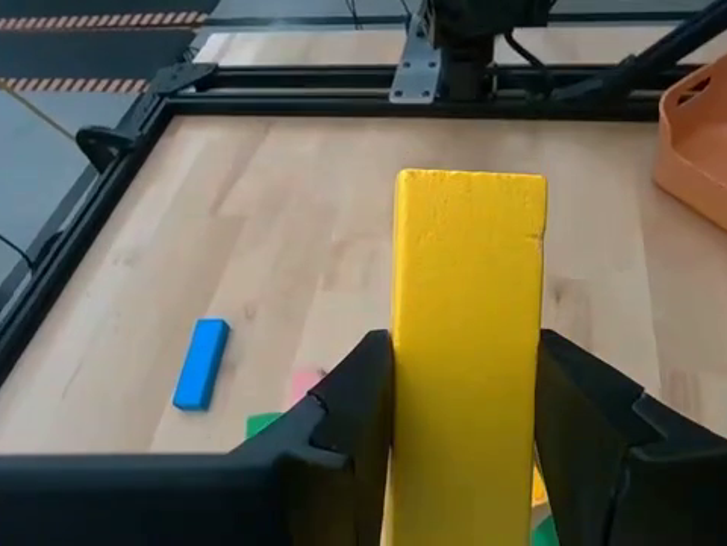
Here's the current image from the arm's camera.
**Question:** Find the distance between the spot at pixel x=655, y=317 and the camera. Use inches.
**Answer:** Approx. 14.5 in.

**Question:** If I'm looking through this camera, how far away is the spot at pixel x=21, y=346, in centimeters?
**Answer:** Approx. 46.5 cm.

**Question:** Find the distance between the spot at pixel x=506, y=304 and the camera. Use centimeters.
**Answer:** Approx. 9.6 cm.

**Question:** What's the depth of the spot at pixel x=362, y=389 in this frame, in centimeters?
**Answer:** Approx. 7.8 cm.

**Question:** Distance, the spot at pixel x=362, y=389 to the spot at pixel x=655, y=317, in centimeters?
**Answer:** Approx. 37.2 cm.

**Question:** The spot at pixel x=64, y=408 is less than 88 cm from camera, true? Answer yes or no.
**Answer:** Yes.

